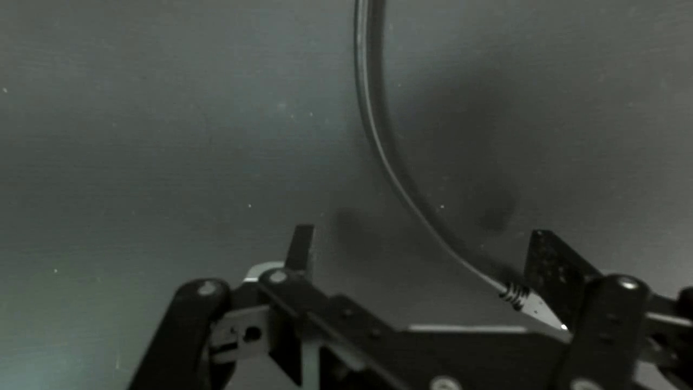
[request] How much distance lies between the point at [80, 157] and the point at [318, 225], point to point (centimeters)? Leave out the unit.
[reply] 12.8
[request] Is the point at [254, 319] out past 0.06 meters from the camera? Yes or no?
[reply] Yes
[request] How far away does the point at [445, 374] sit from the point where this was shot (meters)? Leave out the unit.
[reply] 0.072
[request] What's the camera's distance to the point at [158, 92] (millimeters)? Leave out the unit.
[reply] 177
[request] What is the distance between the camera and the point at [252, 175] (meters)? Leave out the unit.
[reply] 0.187
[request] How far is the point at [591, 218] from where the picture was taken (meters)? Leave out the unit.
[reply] 0.162
